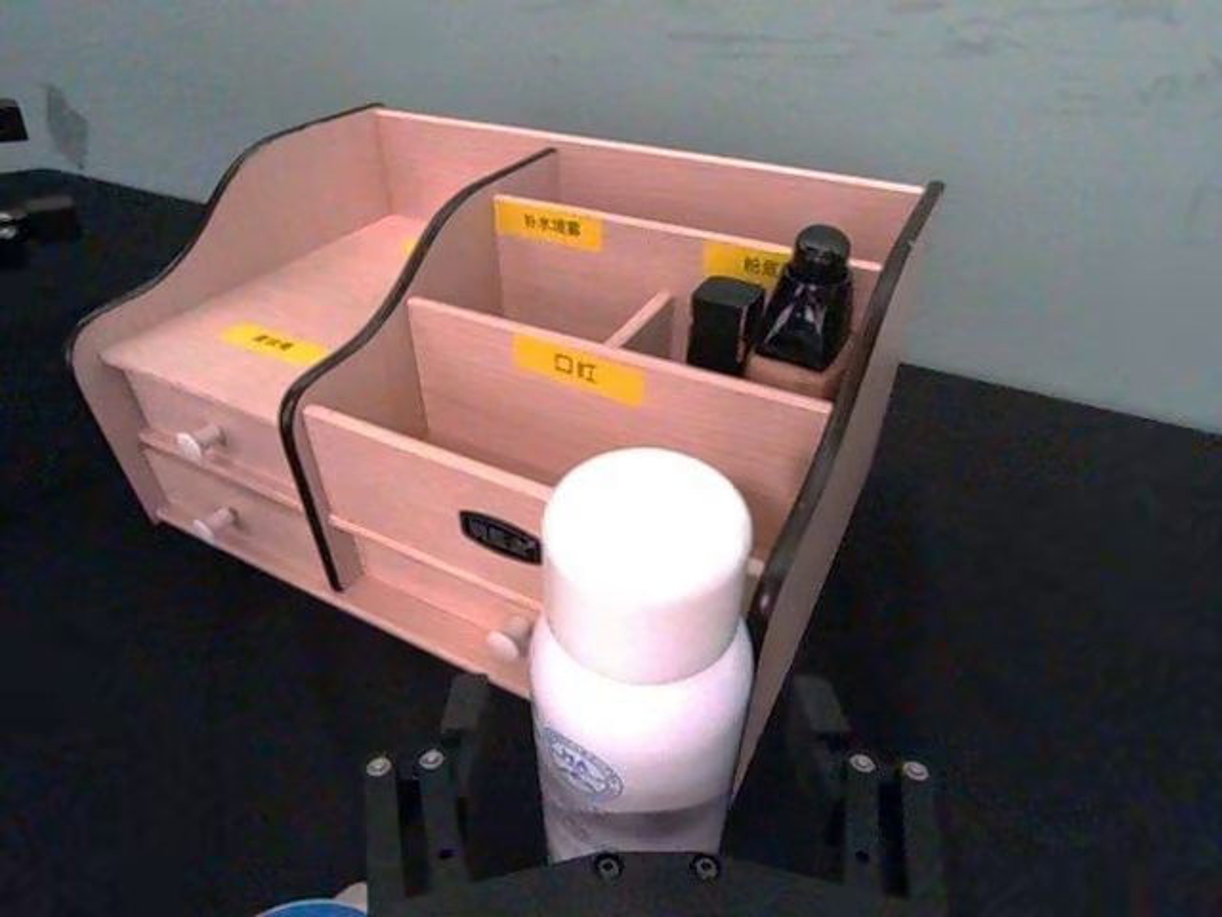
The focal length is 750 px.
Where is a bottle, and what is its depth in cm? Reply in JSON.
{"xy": [642, 663], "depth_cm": 12.4}
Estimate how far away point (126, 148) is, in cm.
68.1
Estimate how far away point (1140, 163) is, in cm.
34.5
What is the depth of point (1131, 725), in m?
0.256
